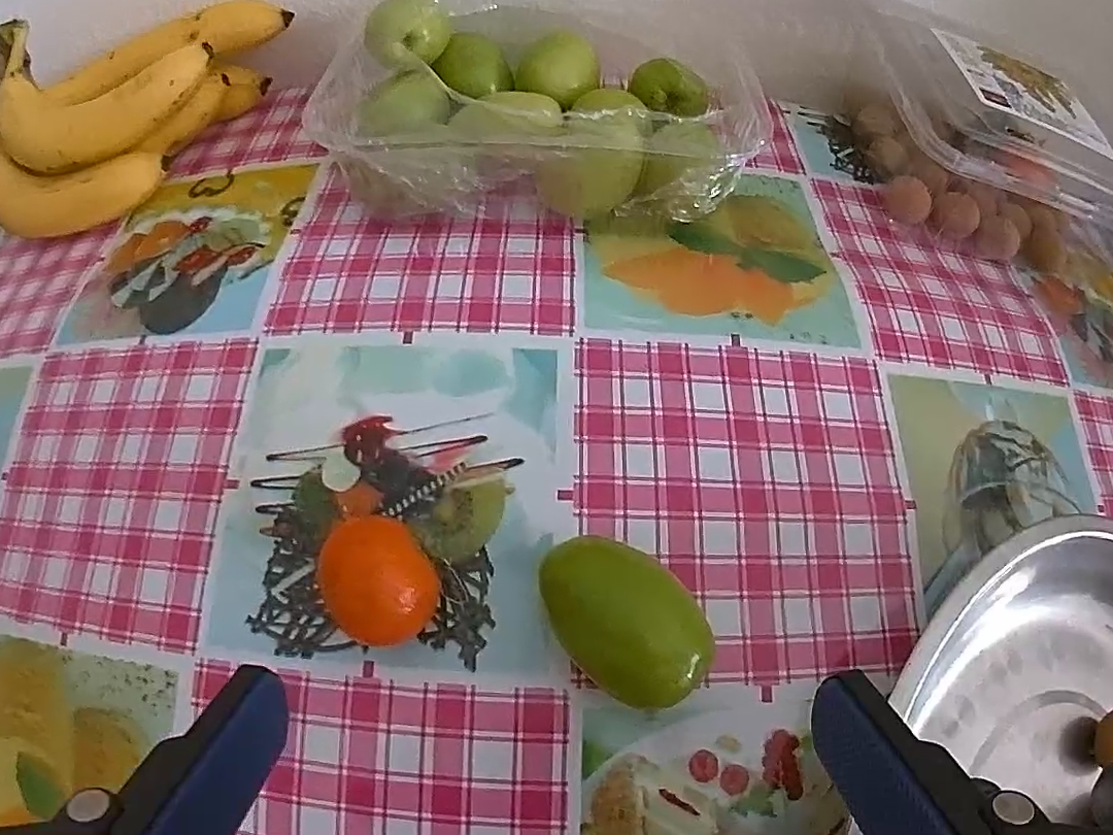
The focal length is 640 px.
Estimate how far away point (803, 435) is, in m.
0.221
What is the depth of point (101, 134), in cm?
23.1
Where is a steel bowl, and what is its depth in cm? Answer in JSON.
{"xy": [1075, 622], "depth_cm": 18.7}
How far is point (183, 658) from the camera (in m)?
0.184
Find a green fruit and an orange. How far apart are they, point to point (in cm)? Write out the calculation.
Green fruit: at (616, 607), depth ≈ 16.5 cm
Orange: at (376, 579), depth ≈ 16.6 cm
Gap across the image ≈ 6.5 cm
Depth gap = 16.6 - 16.5 = 0.1 cm
Distance = √(gap across the image² + depth gap²) = √(6.5² + 0.1²) = 6.5 cm
